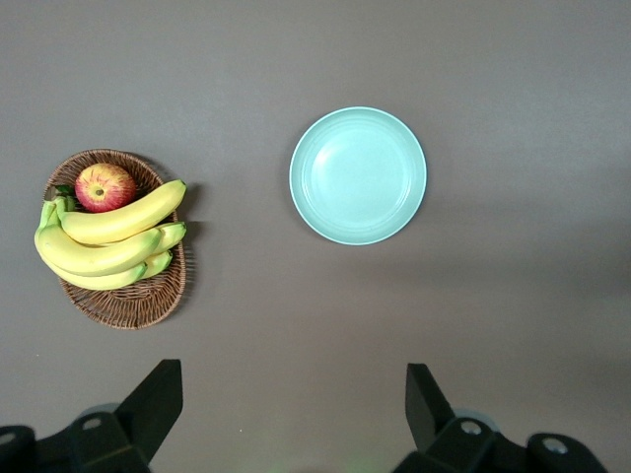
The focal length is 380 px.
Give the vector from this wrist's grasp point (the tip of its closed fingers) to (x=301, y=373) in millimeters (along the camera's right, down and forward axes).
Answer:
(-19, 164, 484)

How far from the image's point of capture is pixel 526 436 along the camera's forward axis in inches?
26.09

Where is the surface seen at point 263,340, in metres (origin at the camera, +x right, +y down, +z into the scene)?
(-0.091, 0.166, 0.637)

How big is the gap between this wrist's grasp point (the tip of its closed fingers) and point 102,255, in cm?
44.4

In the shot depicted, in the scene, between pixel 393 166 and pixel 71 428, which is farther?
pixel 393 166

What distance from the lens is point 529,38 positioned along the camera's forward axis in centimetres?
53.3

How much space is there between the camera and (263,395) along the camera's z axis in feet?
2.16

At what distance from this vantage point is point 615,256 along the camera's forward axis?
59.5cm

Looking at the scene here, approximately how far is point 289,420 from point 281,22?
638 mm

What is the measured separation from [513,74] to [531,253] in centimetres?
27.0

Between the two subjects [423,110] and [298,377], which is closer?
[423,110]

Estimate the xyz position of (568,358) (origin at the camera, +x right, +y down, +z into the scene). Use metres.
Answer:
(0.416, 0.196, 0.631)

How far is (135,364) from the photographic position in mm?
652

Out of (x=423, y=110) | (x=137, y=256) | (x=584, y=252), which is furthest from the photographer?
(x=584, y=252)

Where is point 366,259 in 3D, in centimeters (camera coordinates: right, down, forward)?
(7.5, 3.0, 60.4)

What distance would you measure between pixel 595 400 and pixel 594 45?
56.4cm

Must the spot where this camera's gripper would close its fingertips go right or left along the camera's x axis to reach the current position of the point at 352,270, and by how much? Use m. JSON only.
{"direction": "right", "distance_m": 0.064}

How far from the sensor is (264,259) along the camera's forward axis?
1.994ft

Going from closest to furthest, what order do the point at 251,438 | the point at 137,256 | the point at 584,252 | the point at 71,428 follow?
the point at 71,428 < the point at 137,256 < the point at 584,252 < the point at 251,438

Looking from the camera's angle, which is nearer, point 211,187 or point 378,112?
point 378,112

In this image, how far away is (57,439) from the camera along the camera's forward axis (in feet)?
0.34

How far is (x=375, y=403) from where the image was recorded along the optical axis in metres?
0.66

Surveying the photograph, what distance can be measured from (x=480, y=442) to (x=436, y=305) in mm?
543

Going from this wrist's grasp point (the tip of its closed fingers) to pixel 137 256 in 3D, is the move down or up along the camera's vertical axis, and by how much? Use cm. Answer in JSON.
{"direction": "up", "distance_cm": 4.1}

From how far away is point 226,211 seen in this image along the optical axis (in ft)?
1.95

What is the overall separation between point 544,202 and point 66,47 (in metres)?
0.74

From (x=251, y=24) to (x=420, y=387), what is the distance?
0.56m
